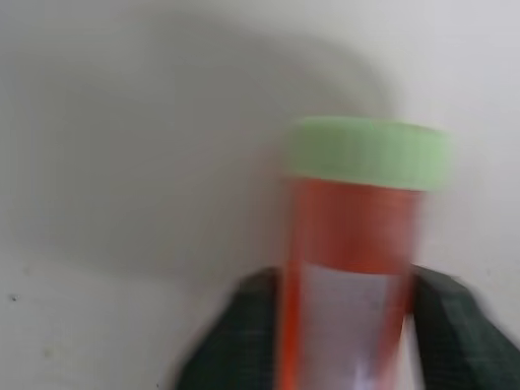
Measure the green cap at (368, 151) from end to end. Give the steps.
True span ≈ 3.7 cm
Endpoints: (289, 143), (446, 160)
Span in pixels = √((446 − 289)² + (160 − 143)²) = 158 px
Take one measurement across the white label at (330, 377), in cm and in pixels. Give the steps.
True span ≈ 1.9 cm
Endpoints: (297, 375), (376, 381)
Span in pixels = √((376 − 297)² + (381 − 375)²) = 79 px
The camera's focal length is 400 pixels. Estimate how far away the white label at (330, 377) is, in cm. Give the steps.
Distance = focal length × true span ÷ span in pixels = 400 × 1.9 ÷ 79 = 9.6 cm
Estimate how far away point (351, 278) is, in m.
0.09
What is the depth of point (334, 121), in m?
0.09
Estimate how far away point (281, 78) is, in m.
0.09
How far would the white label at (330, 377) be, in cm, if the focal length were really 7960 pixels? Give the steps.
Distance = focal length × true span ÷ span in pixels = 7960 × 1.9 ÷ 79 = 191.4 cm
